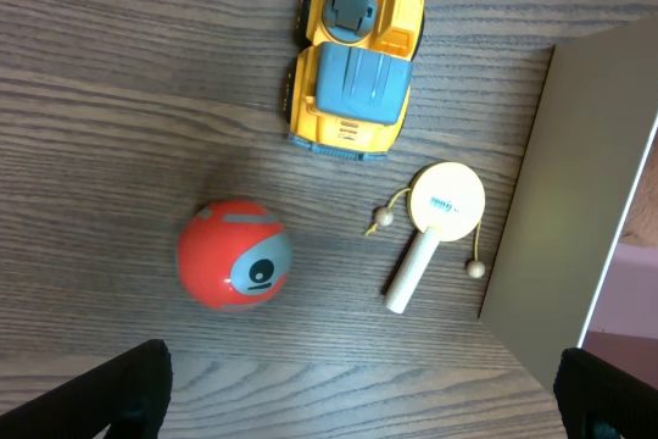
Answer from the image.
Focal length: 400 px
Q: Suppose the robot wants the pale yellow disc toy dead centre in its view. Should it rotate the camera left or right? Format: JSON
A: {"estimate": "right"}
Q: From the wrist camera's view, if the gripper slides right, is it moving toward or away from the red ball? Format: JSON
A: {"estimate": "away from"}
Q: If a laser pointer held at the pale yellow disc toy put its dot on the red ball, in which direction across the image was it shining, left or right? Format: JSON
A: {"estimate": "left"}
